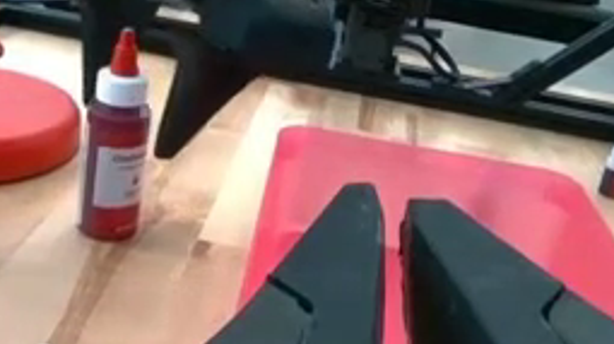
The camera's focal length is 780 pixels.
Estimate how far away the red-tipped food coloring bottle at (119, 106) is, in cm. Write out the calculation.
Actual size ≈ 11.9 cm
Edges: (108, 240), (127, 29)
Apparent size = √((127 - 108)² + (240 - 29)²) = 212 px
Distance from the camera = focal length · actual size / apparent size = 780 · 11.9 / 212 = 43.8 cm
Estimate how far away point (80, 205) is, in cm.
44.1
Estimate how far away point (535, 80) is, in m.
0.770
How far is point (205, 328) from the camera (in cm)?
37.8
